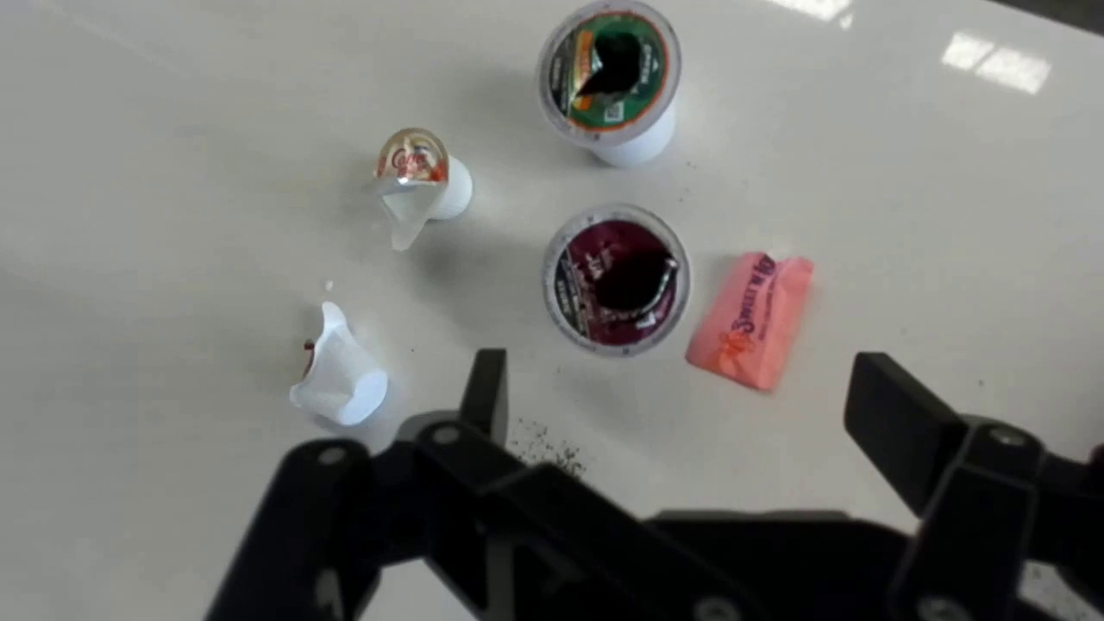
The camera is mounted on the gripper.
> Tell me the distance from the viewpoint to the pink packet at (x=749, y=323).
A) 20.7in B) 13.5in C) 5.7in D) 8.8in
D)
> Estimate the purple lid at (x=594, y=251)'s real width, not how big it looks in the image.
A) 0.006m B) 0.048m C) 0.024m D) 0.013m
B)
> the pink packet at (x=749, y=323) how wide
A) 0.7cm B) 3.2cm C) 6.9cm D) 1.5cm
B)
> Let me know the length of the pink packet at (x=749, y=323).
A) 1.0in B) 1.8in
B)
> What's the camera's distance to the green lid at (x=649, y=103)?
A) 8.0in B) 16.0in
A)
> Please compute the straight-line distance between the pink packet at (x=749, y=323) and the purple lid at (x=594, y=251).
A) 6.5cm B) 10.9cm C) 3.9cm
A)
